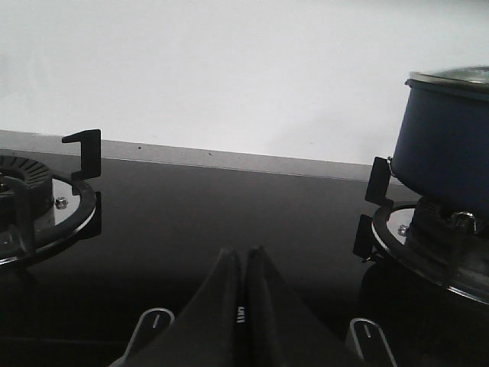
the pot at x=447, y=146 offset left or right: Right 14.9 cm
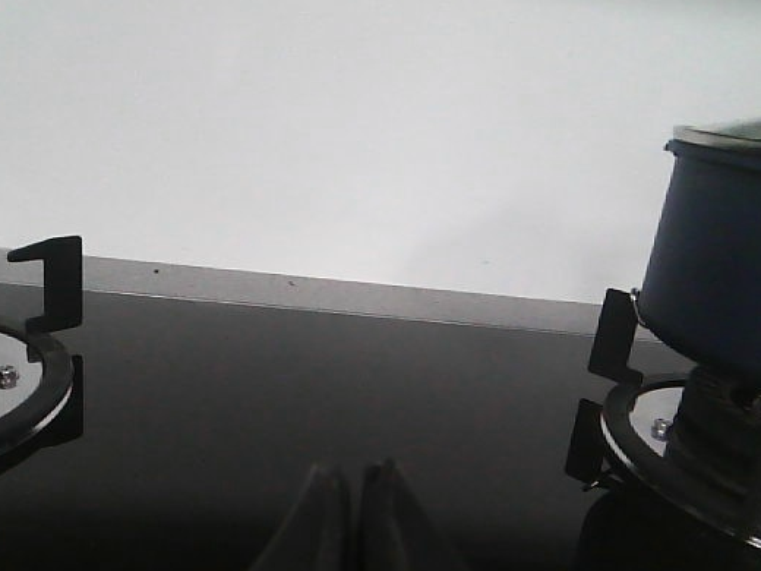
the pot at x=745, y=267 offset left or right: Right 14.9 cm
